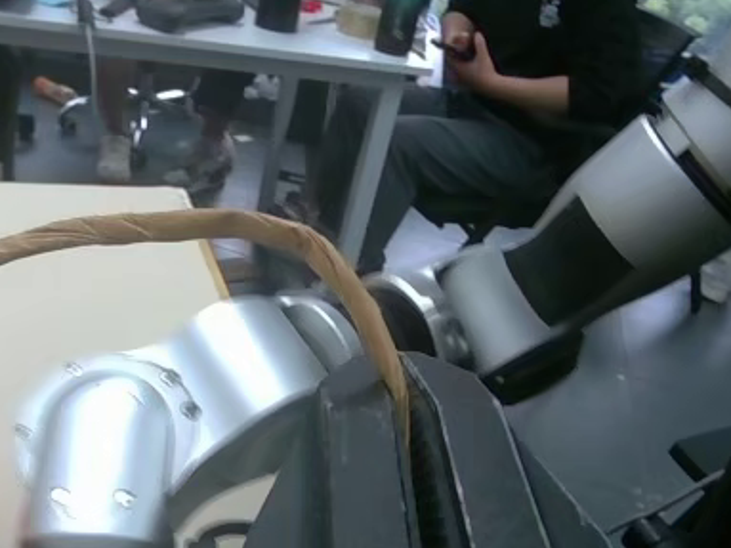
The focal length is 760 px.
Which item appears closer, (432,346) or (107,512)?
(107,512)

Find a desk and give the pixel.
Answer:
[210,46]

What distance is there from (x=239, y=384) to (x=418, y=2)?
1.048m

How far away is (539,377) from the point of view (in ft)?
1.217

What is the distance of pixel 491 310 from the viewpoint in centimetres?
36.0

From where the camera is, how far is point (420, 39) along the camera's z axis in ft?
4.131

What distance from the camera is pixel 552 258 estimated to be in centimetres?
35.1

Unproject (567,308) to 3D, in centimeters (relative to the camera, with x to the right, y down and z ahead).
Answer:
(9.3, 1.6, 35.3)

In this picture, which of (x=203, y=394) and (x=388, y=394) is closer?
(x=388, y=394)

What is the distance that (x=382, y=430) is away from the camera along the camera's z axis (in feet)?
0.240

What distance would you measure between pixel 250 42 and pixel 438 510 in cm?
115.1

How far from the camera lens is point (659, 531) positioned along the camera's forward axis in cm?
69.4

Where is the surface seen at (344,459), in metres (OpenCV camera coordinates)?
(-0.002, 0.017, 0.068)

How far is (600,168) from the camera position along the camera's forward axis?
34.4 centimetres

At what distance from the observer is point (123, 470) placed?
0.234 meters

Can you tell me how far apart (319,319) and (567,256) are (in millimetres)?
125

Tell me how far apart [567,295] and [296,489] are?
0.976ft

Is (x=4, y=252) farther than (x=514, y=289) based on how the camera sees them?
No
